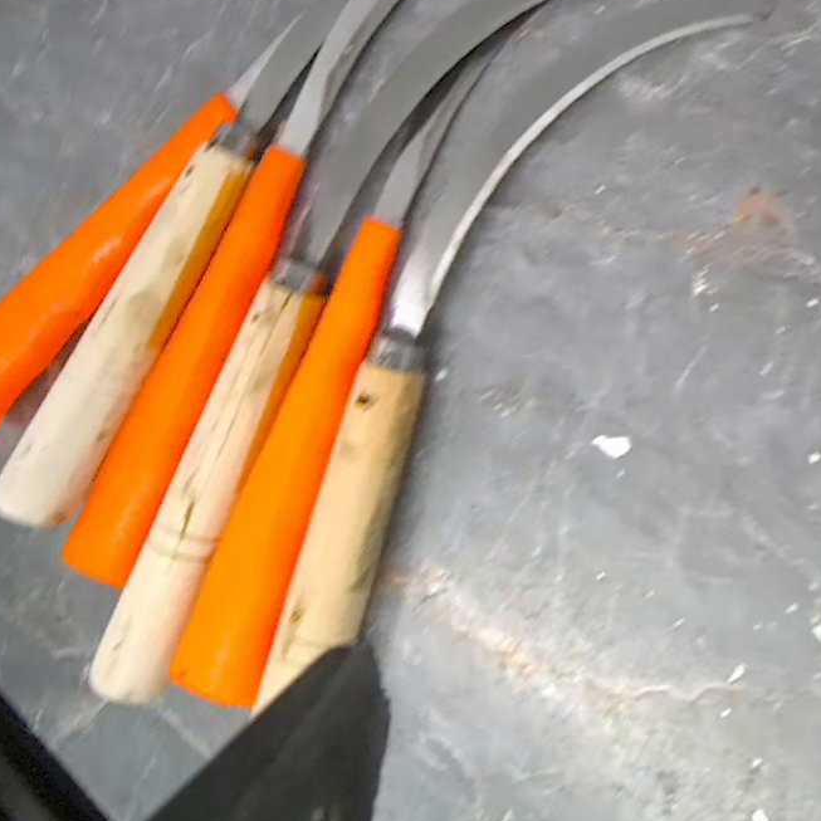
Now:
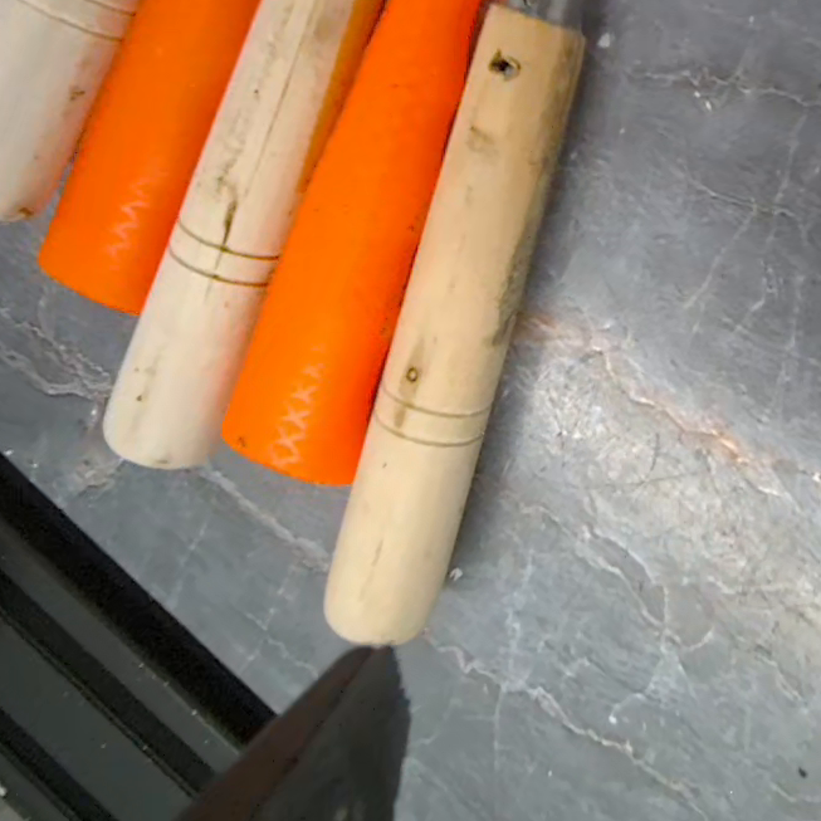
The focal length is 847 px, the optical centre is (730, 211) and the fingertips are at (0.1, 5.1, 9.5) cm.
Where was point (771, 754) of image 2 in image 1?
out of view
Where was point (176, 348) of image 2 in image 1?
[145, 610]
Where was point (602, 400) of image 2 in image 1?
[434, 631]
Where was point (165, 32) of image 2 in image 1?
[161, 392]
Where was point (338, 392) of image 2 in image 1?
[250, 634]
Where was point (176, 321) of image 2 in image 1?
[147, 589]
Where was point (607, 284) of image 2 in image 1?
[440, 543]
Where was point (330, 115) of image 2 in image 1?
[259, 439]
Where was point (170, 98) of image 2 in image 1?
[160, 435]
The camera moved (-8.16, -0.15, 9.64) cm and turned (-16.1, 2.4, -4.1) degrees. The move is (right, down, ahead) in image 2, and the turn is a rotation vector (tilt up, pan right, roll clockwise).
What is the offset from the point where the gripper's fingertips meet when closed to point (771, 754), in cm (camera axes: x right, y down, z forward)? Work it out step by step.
Same point in image 1: out of view, so can't triangulate
Estimated depth ≈ 18.5 cm
Right of the camera ≈ 0.9 cm
Down from the camera ≈ 11.1 cm
From the fingertips = (right, down, depth) - fingertips = (0.9, 11.1, 18.5) - (0.1, 5.1, 9.5) = (0.8, 6.0, 9.0) cm
If I closed now, would that point be between the fingertips? no
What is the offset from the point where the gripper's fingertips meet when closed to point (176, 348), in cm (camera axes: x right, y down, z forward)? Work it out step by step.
Same point in image 1: (145, 610)
Lens distortion: small, but non-square pixels can throw off triangulation
Estimated depth ≈ 17.8 cm
Right of the camera ≈ -11.7 cm
Down from the camera ≈ 2.7 cm
From the fingertips = (right, down, depth) - fingertips = (-11.7, 2.7, 17.8) - (0.1, 5.1, 9.5) = (-11.8, -2.4, 8.3) cm
If I closed now, would that point be between the fingertips? no
